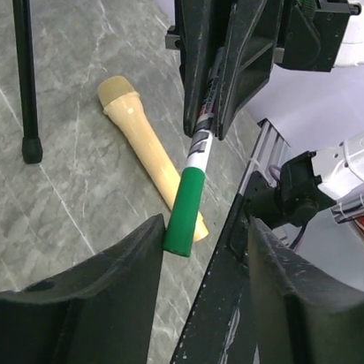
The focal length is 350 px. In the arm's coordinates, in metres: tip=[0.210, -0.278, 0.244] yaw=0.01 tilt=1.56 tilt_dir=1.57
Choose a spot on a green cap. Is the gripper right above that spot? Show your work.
Green cap: at (184, 208)
Where the gripper would land: (17, 330)
Error right in the image ~ -0.013 m, after correcting for the viewing angle (in raw pixels, the point is right of the landing spot)
Error up in the image ~ 0.002 m
Image right, in the arm's axes = (cos(yaw), sin(yaw)) = (cos(0.01), sin(0.01)) = (1.000, 0.010)
Image up, in the arm's axes = (-sin(yaw), cos(yaw)) = (-0.010, 1.000)
Move = error right * image right + error up * image up = -0.013 * (1.000, 0.010) + 0.002 * (-0.010, 1.000) = (-0.013, 0.002) m
Goal = tip + move = (0.210, -0.278) + (-0.013, 0.002) = (0.197, -0.276) m
Distance to move = sqrt((-0.013)**2 + 0.002**2) = 0.013 m
Lined up (within 0.02 m)? 0.013 < 0.02, so yes
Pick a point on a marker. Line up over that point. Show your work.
Marker: at (204, 120)
Where the gripper would land: (17, 330)
Error right in the image ~ -0.011 m, after correcting for the viewing angle (in raw pixels, the point is right of the landing spot)
Error up in the image ~ 0.051 m
Image right, in the arm's axes = (cos(yaw), sin(yaw)) = (cos(0.01), sin(0.01)) = (1.000, 0.010)
Image up, in the arm's axes = (-sin(yaw), cos(yaw)) = (-0.010, 1.000)
Move = error right * image right + error up * image up = -0.011 * (1.000, 0.010) + 0.051 * (-0.010, 1.000) = (-0.012, 0.051) m
Goal = tip + move = (0.210, -0.278) + (-0.012, 0.051) = (0.198, -0.227) m
Distance to move = sqrt((-0.012)**2 + 0.051**2) = 0.052 m
Already lined up (within 0.02 m)? 0.052 >= 0.02, so no
